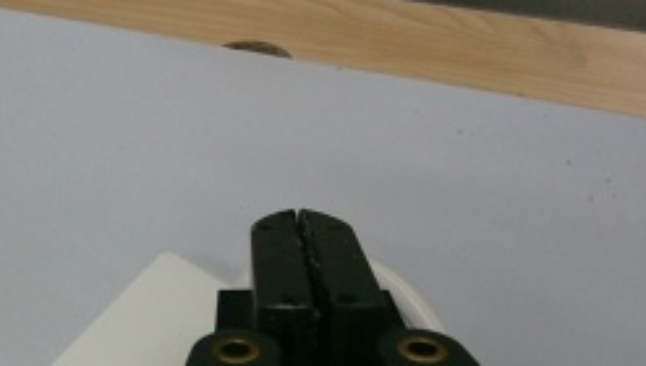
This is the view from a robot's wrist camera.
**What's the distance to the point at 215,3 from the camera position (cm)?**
33.8

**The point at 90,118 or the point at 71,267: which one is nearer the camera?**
point at 71,267

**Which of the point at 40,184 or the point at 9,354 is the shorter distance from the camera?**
point at 9,354

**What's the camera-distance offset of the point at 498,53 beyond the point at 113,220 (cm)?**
10.9

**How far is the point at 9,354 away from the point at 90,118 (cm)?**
10.9

